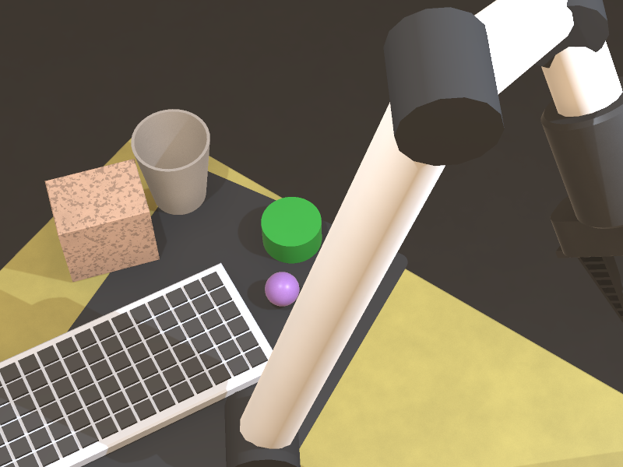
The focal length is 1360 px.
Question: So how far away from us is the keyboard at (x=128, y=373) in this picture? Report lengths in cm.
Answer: 126 cm.

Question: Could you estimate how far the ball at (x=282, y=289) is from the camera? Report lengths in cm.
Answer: 129 cm.

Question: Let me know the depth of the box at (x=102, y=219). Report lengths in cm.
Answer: 127 cm.

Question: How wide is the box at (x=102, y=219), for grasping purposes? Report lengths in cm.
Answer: 9 cm.

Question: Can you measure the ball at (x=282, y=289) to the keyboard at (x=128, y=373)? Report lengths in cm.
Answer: 16 cm.

